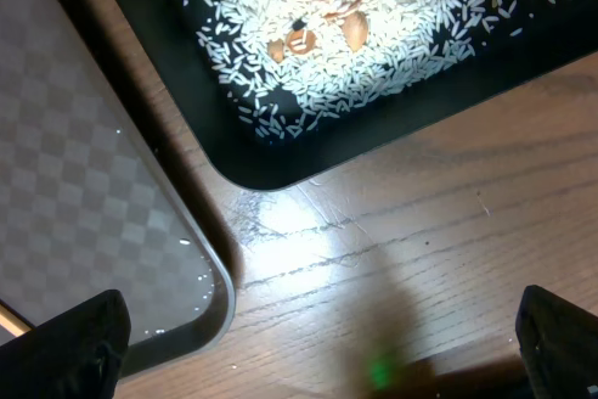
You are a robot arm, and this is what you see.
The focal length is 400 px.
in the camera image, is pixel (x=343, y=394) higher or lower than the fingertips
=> lower
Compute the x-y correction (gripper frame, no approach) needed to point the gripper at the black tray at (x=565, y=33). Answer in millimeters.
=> 113mm to the right, then 57mm up
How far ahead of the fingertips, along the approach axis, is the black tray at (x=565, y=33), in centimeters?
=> about 11.8cm
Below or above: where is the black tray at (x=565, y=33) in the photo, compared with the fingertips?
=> above
